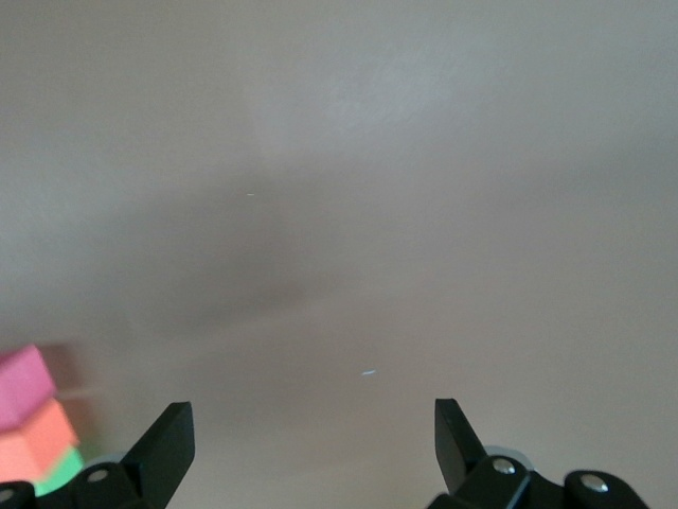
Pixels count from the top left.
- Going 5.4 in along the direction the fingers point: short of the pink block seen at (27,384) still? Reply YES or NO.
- YES.
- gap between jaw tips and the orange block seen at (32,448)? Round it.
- ~18 in.
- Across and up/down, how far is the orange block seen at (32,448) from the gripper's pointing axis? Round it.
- 13 in to the left and 7 in down.
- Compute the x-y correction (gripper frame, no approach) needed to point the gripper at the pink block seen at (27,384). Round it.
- 13 in to the left and 4 in down.
